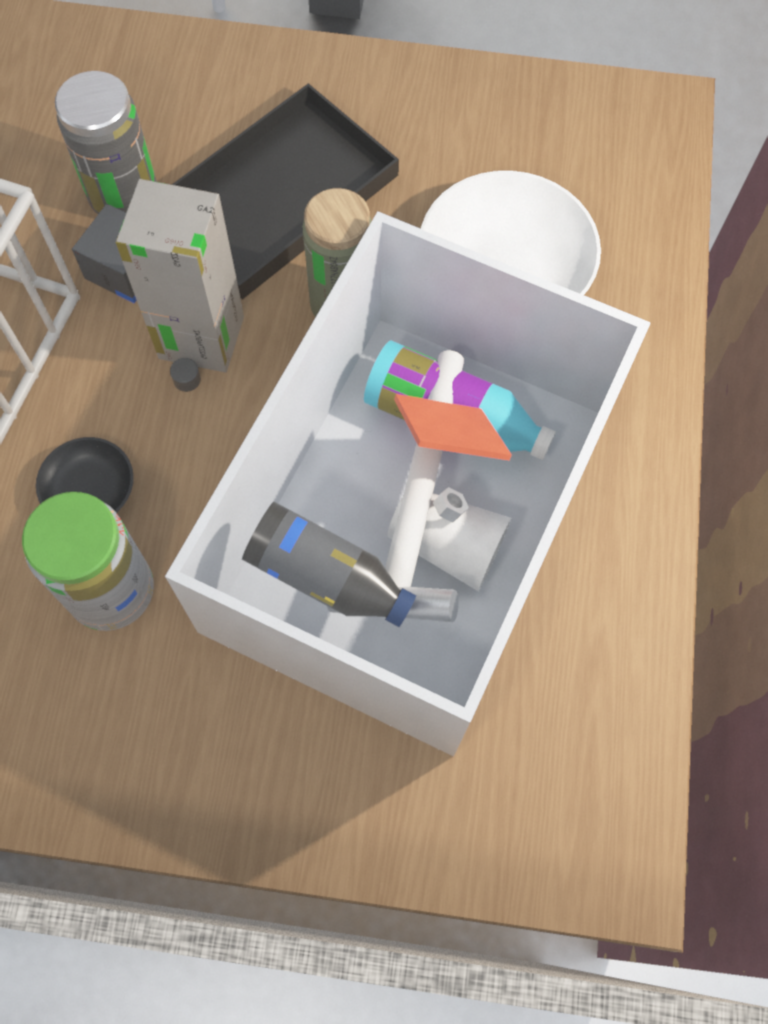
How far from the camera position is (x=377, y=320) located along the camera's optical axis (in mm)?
1107

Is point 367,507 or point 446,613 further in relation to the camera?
point 367,507

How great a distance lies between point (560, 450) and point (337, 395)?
0.23m

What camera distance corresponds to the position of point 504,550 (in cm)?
103.0

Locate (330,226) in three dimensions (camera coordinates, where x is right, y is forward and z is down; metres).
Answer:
(-0.049, 0.981, -0.259)

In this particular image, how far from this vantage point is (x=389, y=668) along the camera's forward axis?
0.99 metres

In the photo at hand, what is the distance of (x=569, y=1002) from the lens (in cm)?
66.8

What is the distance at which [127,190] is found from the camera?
1.11 metres

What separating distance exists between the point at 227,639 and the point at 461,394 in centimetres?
31.3

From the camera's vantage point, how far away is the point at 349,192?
0.99 metres

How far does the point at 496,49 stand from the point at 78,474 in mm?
1684

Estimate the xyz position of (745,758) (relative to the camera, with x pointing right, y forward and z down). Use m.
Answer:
(0.366, 1.097, 0.250)

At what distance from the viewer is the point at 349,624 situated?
3.287 feet

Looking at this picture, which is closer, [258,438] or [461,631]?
[258,438]

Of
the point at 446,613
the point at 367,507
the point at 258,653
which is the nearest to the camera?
the point at 446,613

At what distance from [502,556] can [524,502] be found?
0.06 m

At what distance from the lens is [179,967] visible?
1.67 meters
